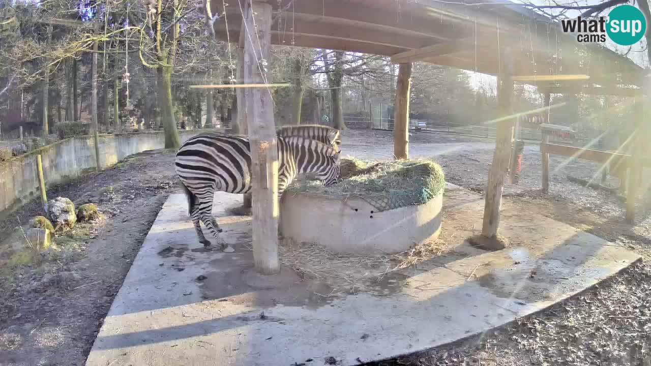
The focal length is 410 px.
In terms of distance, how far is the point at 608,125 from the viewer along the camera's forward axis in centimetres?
1598

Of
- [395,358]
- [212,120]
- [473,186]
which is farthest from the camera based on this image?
[212,120]

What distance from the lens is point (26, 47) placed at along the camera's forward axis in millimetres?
10203

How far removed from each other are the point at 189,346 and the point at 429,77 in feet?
78.4

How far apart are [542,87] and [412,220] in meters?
6.90

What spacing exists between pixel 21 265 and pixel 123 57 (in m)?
14.7

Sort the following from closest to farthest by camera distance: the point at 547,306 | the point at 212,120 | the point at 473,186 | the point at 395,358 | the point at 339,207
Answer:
the point at 395,358
the point at 547,306
the point at 339,207
the point at 473,186
the point at 212,120

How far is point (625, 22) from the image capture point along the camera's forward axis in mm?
7508

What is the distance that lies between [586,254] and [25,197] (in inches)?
481

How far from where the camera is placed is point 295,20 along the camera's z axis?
18.6ft

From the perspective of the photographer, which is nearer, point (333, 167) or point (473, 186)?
point (333, 167)

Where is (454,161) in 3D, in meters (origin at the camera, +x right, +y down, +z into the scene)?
(4.63, -0.77, 14.54)

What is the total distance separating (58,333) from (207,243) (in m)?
2.28

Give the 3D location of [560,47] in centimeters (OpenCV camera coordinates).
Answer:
(371, -214, 642)

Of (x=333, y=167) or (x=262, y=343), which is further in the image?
(x=333, y=167)

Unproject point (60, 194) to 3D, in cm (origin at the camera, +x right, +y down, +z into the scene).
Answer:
(-750, 34, 1153)

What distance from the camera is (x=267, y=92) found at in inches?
173

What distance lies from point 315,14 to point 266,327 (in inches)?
149

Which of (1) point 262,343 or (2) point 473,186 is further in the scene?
(2) point 473,186

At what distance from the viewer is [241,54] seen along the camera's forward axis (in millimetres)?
6090

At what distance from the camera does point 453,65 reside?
31.3ft

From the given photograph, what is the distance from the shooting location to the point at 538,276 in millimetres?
4824

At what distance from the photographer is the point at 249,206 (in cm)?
765
